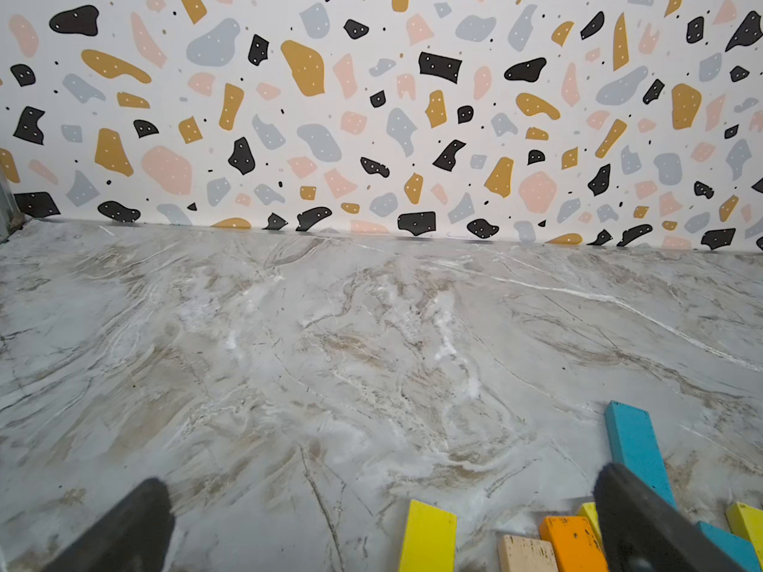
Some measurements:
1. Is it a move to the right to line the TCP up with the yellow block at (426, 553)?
Yes.
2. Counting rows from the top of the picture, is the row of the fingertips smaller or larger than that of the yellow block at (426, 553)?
Smaller.
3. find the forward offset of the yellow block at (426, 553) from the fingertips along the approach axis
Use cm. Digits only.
7.5
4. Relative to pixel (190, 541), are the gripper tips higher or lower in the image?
Higher.
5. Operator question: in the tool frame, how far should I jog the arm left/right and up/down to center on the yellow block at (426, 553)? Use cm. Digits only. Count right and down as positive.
3.3, 15.3
